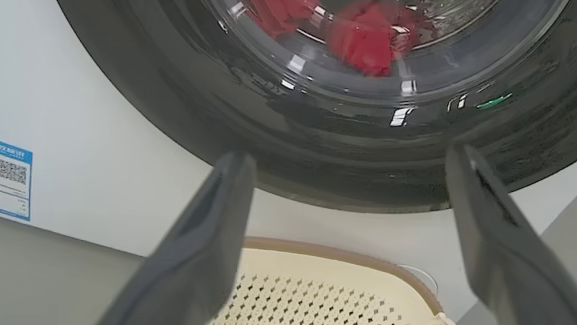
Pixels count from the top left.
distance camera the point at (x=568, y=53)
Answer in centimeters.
About 31.7 centimeters
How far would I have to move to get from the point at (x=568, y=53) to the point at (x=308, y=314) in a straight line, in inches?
About 14.6 inches
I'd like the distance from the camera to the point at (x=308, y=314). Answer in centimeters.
About 55.0 centimeters
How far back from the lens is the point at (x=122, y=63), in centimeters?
About 35.2 centimeters
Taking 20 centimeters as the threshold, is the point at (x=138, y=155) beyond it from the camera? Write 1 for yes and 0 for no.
1
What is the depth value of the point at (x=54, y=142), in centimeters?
About 46.1 centimeters
